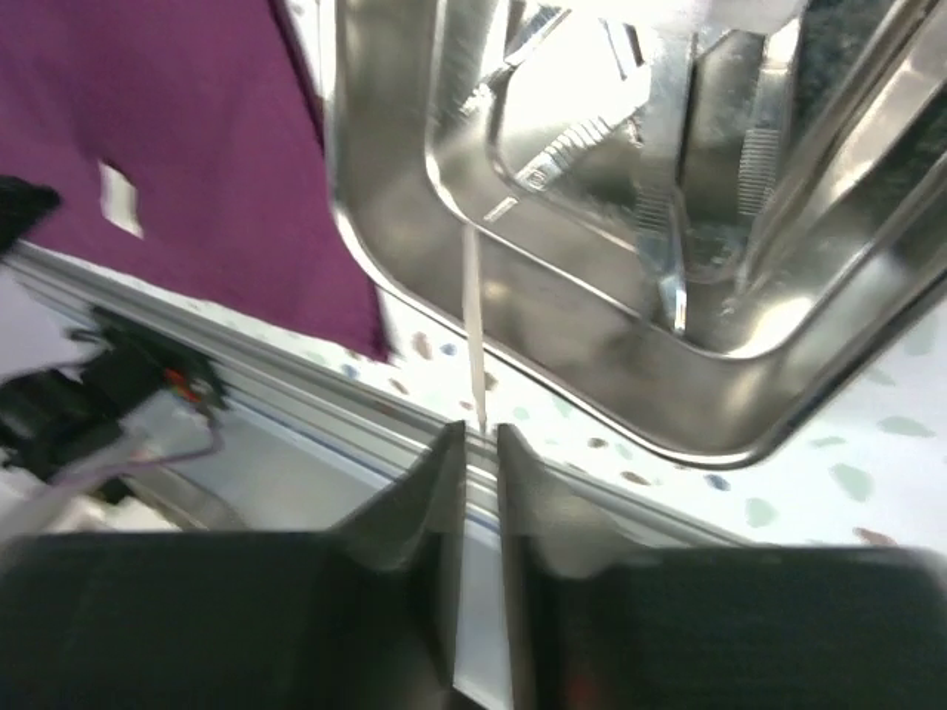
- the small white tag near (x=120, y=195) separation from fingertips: 0.367 meters.
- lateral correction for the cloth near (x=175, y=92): Left.
